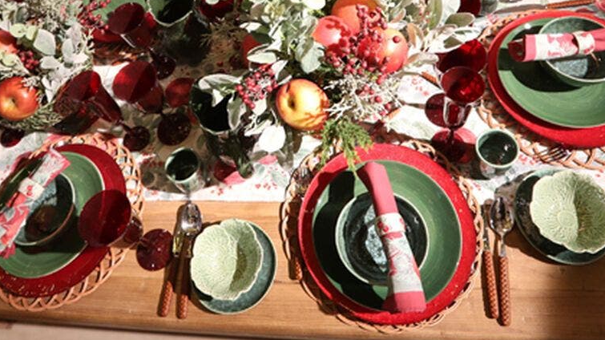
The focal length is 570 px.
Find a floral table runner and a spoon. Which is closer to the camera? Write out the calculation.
Floral table runner: pixel (270, 175), depth ≈ 105.5 cm
Spoon: pixel (502, 273), depth ≈ 89.8 cm
Compare the depths: 89.8 < 105.5
Answer: spoon
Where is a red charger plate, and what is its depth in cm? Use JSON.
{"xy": [449, 192], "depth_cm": 96.9}
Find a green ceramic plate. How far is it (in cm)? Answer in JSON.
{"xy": [429, 213], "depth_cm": 95.5}
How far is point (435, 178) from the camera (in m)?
0.98
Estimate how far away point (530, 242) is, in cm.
92.1
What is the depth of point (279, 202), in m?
1.02
